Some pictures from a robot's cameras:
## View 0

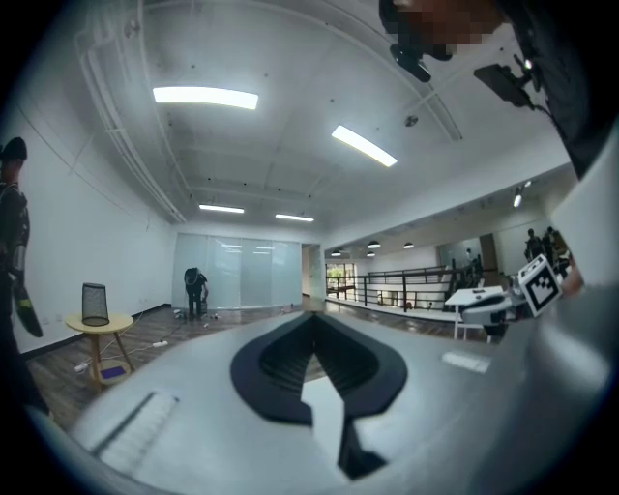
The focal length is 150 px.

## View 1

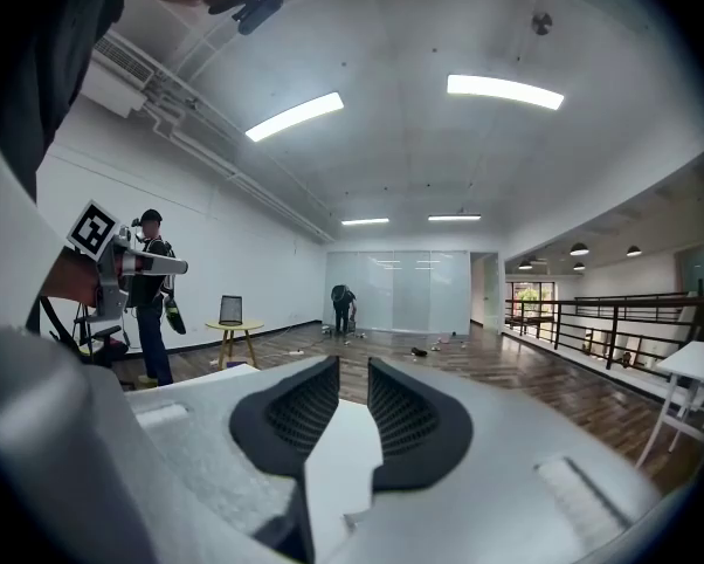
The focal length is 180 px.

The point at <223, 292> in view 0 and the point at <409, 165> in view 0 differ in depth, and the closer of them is the point at <409, 165> in view 0.
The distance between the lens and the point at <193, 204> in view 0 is 11.7 feet.
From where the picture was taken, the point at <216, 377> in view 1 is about 1.5 feet away.
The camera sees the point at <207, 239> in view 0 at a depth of 12.2 feet.
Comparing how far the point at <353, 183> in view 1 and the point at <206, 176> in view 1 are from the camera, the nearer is the point at <206, 176> in view 1.
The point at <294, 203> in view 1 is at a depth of 12.1 feet.
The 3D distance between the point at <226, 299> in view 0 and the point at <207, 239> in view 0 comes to 6.0 feet.
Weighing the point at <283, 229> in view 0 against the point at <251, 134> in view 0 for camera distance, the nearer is the point at <251, 134> in view 0.
